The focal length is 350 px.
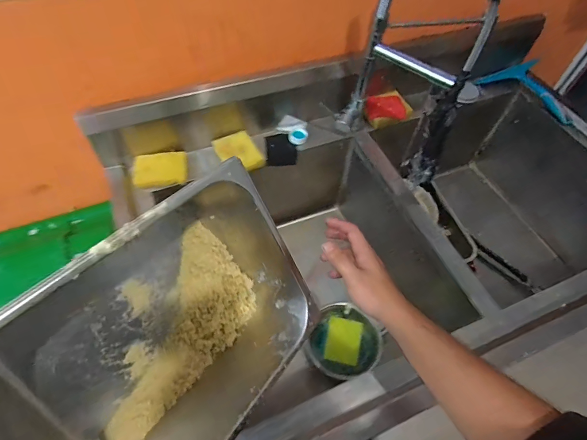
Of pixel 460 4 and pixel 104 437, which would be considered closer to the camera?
pixel 104 437

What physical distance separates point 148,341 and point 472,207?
1.14 meters

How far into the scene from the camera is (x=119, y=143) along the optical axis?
840mm

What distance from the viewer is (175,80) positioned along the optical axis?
2.813ft

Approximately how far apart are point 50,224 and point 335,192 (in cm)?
73.9

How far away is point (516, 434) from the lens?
352 millimetres

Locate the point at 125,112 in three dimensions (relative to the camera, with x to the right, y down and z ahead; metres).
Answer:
(-0.401, -0.257, 0.832)

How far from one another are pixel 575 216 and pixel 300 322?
1082 mm

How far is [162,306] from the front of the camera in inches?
19.30

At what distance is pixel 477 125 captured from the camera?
1.20 m

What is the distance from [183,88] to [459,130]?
0.95 metres

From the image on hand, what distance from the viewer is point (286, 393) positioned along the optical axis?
78.1cm

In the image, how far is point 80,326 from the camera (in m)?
0.42

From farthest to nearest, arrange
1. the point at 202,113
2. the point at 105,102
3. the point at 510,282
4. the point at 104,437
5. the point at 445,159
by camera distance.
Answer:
the point at 445,159 > the point at 510,282 > the point at 202,113 > the point at 105,102 > the point at 104,437

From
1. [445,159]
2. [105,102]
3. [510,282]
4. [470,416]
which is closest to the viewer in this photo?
[470,416]

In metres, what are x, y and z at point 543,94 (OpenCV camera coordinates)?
(0.686, -0.343, 0.957)

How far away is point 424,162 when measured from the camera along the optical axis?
2.371 ft

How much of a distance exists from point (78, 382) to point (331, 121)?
751mm

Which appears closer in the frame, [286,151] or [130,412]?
[130,412]

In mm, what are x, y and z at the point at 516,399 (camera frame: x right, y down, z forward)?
(236, 189, 368)

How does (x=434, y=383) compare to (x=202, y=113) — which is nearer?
(x=434, y=383)

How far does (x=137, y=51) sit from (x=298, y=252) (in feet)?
2.37

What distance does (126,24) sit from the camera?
2.549 ft
